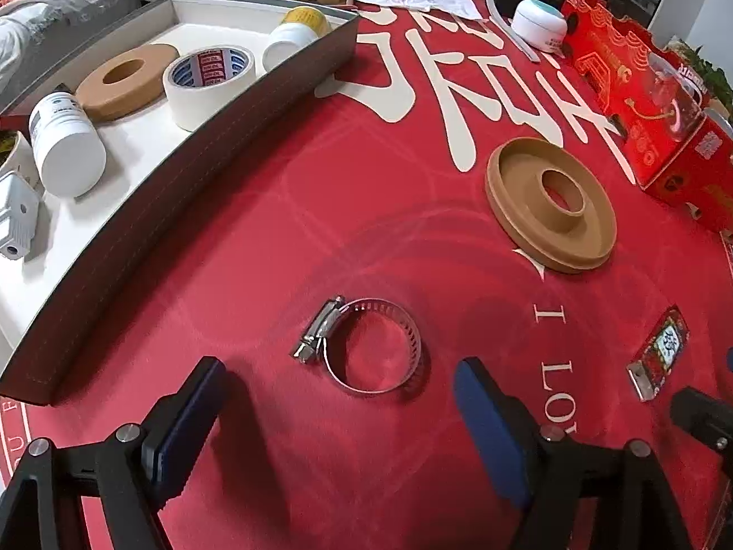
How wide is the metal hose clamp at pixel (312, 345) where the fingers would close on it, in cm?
4.2 centimeters
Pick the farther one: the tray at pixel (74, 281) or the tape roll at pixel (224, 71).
the tape roll
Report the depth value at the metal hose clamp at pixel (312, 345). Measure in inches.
4.7 inches
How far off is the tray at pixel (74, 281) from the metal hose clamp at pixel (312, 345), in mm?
92 millimeters
